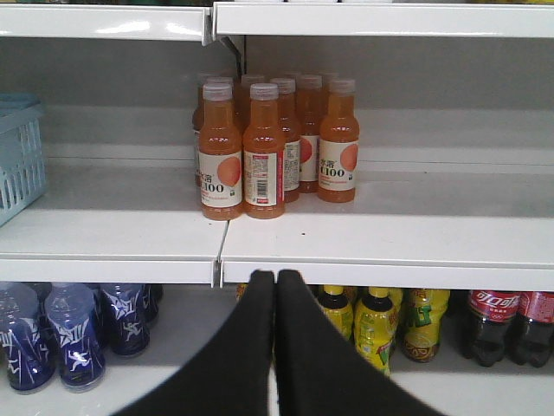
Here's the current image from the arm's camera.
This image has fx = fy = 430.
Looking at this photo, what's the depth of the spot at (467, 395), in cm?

That's 71.9 cm.

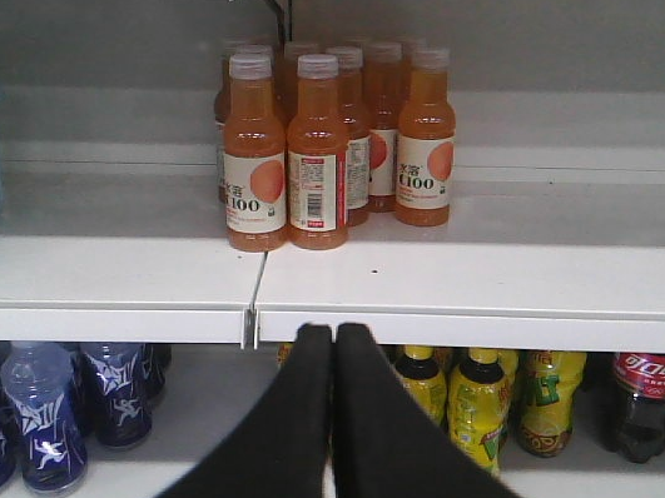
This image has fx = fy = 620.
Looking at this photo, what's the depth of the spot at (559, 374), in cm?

That's 74.0 cm.

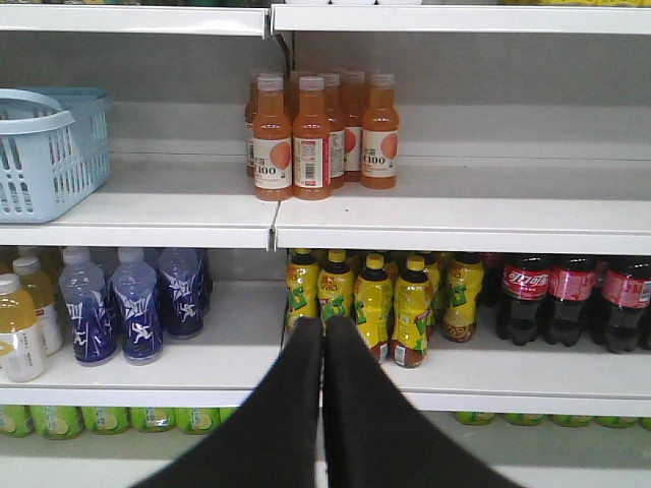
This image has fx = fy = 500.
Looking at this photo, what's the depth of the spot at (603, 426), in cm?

That's 111.1 cm.

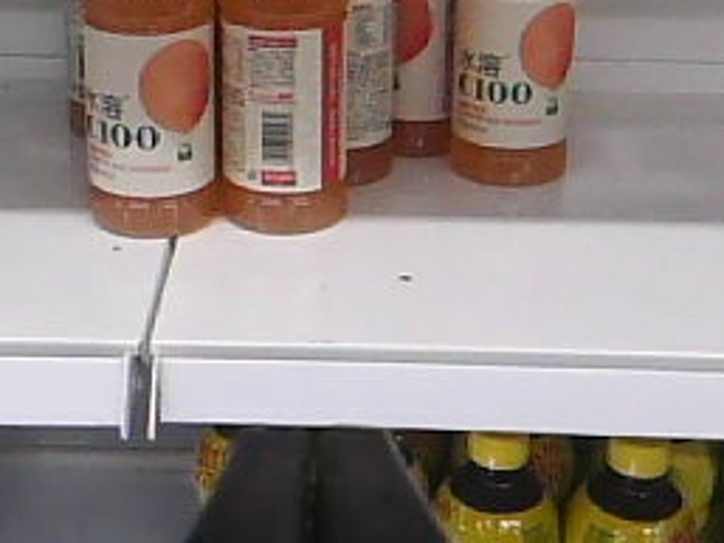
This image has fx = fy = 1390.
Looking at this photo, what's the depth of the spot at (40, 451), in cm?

That's 102.0 cm.

